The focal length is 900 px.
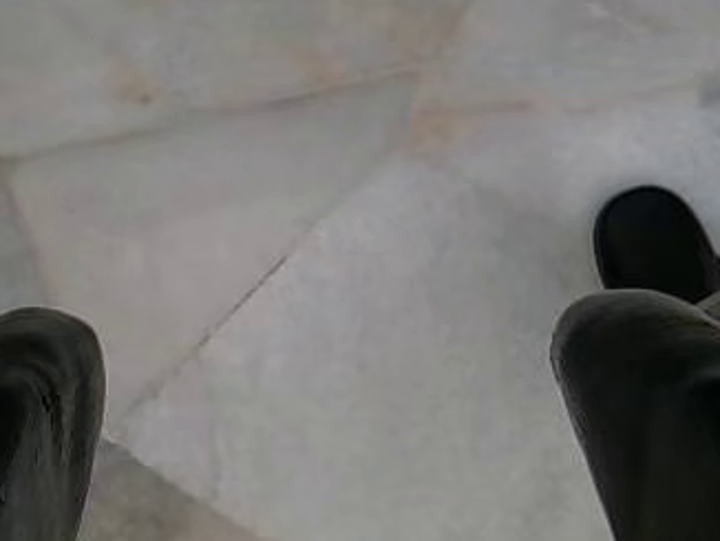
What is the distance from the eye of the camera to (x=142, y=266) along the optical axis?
70.1 cm

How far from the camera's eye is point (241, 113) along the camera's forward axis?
2.212 feet

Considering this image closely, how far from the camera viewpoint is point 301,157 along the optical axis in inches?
26.37

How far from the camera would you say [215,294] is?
69.2 cm

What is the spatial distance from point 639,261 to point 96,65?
1.394 ft

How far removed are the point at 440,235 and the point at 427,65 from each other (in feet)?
0.40

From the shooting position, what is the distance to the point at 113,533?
0.73 m

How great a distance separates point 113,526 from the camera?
2.397 feet

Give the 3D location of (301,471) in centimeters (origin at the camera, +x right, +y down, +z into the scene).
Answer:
(-4.5, 15.5, 69.4)

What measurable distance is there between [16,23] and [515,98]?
39.2cm

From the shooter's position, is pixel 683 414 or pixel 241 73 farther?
pixel 241 73

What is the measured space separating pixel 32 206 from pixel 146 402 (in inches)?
7.28

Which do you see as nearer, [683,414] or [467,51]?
[683,414]

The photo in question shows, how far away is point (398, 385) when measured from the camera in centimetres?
67.3

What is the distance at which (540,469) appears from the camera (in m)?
0.66

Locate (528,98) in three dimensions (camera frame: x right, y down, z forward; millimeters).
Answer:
(116, -119, 640)

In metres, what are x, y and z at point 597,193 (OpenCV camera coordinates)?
(0.162, -0.053, 0.640)

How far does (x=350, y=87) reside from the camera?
0.66m

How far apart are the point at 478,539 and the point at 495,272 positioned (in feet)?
0.65

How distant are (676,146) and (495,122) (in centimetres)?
12.1

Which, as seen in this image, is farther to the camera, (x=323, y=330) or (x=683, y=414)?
(x=323, y=330)
